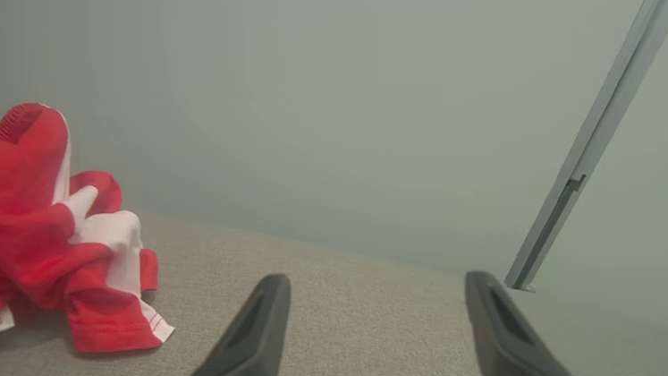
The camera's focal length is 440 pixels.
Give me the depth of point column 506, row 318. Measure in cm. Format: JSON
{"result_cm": 8.5}
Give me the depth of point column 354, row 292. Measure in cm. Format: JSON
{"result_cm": 42.5}
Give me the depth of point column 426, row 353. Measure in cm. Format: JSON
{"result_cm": 35.1}
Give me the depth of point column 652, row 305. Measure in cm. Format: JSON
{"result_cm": 92.4}
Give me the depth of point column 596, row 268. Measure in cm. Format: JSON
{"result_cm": 88.8}
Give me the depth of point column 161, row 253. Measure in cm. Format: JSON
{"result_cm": 40.8}
